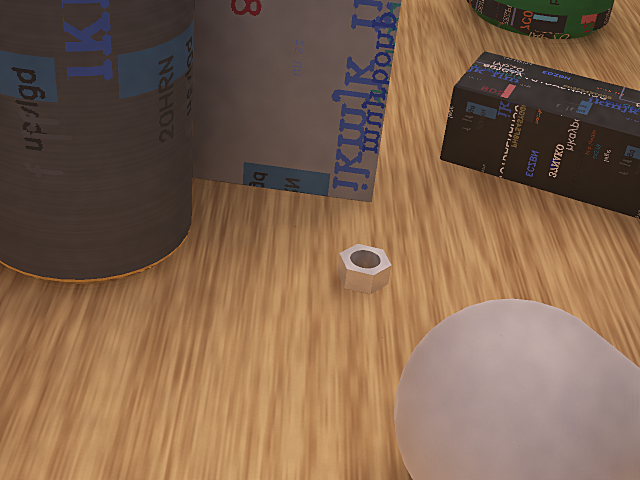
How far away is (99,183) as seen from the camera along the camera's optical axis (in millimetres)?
273

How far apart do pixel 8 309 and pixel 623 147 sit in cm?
23.5

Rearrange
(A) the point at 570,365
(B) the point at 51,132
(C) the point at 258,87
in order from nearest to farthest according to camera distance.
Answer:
(A) the point at 570,365 < (B) the point at 51,132 < (C) the point at 258,87

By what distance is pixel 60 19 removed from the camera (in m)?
0.241

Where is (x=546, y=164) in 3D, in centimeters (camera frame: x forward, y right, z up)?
(36.9, 9.3, 3.1)

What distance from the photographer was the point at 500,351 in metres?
0.202

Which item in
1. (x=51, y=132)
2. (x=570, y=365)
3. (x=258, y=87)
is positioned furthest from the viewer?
(x=258, y=87)

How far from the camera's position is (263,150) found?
0.347m

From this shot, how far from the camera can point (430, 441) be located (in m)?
0.205

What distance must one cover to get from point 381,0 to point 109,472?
17.9 cm

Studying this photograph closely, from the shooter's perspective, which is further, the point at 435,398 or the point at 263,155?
the point at 263,155

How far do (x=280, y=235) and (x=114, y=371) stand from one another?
0.090m

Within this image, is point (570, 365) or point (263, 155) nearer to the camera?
point (570, 365)

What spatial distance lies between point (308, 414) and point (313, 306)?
0.049 metres

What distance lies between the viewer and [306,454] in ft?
0.807

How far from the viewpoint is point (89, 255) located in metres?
0.287

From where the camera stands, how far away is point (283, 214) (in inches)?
13.51

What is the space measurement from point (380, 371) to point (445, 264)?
0.213ft

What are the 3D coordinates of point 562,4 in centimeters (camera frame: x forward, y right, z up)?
(50.3, 13.6, 13.2)

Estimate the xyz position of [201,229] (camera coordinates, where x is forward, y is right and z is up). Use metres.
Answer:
(0.330, -0.044, 0.004)

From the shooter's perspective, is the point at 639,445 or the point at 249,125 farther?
the point at 249,125

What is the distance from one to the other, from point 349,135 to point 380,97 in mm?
20

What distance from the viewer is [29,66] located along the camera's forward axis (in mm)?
249
